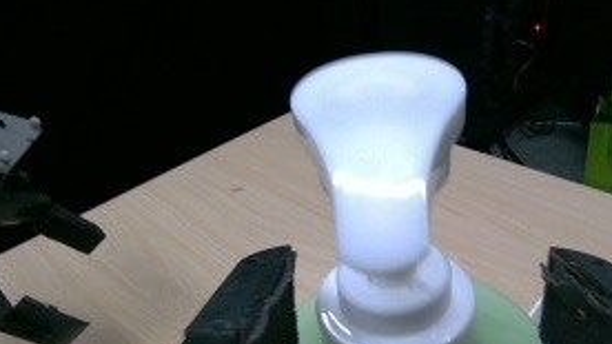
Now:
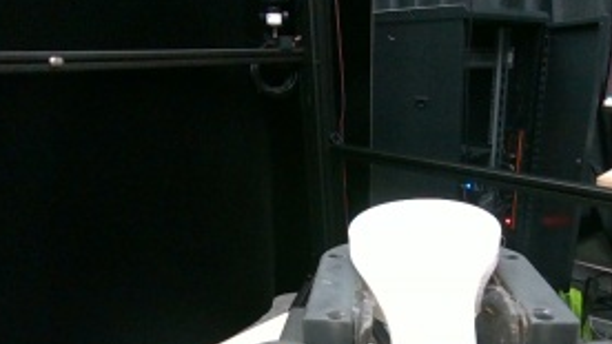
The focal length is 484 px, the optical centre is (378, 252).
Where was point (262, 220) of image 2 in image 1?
[261, 35]
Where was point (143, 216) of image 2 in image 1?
[123, 29]
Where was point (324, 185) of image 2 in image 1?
out of view
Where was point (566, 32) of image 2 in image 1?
out of view
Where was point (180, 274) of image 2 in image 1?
[179, 100]
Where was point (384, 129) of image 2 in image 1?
out of view
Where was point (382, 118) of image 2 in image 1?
out of view
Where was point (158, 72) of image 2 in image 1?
out of view
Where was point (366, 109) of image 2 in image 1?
out of view
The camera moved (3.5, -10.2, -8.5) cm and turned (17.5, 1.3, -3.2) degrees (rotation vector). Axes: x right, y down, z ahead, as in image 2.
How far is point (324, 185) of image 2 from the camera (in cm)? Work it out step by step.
Same point in image 1: out of view, so can't triangulate
Estimated depth ≈ 164.7 cm
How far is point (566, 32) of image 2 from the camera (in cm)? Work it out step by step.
Same point in image 1: out of view, so can't triangulate
Estimated depth ≈ 169.2 cm
